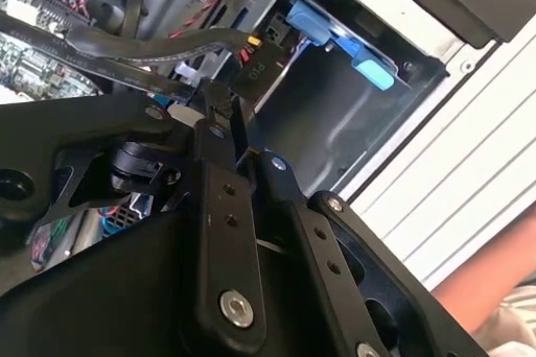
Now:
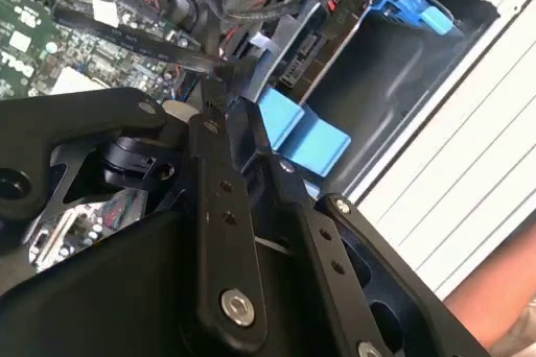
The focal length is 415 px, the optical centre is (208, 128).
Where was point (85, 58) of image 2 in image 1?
[10, 71]
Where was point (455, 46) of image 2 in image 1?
[401, 97]
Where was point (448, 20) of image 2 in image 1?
[389, 74]
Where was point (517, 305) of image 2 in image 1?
[489, 304]
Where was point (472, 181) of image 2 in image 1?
[442, 195]
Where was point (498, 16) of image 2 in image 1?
[448, 74]
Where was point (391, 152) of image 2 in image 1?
hidden
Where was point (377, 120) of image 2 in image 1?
[314, 171]
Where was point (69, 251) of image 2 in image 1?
hidden
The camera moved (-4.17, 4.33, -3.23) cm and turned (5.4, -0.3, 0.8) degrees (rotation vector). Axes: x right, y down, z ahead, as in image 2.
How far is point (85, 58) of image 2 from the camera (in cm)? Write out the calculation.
Match in image 1: (10, 71)
Lens distortion: small
Without the rotation = (10, 71) rotated by (-5.4, 0.3, -0.8) degrees = (14, 113)
Disparity in x = 14 − 85 = -71 px
Pixels from centre = 14 − 208 = -194 px
Depth = (focal length × move right − pixels from centre × move ahead) ÷ disparity = (415 × (-4.17) − (-194) × (-3.23)) ÷ (-71) = (-1730.55 − 626.62) ÷ (-71) = -2357.17 ÷ (-71) = 33.2 cm
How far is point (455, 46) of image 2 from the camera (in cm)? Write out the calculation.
Match in image 1: (401, 97)
Lens distortion: small
Without the rotation = (401, 97) rotated by (-5.4, 0.3, -0.8) degrees = (403, 133)
Disparity in y = 133 − 46 = 87 px
Pixels from centre = 133 − 128 = 5 px
Depth = (focal length × move down − pixels from centre × move ahead) ÷ disparity = (415 × 4.33 − 5 × (-3.23)) ÷ 87 = (1796.95 − (-16.15)) ÷ 87 = 1813.1 ÷ 87 = 20.8 cm
